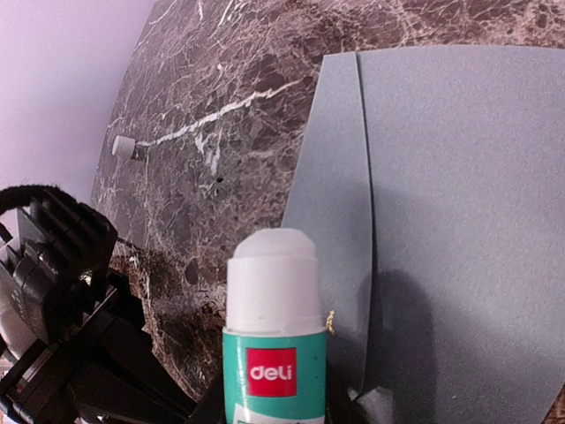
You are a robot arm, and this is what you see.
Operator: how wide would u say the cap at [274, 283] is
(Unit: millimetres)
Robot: 19
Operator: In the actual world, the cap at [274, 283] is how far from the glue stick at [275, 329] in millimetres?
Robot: 9
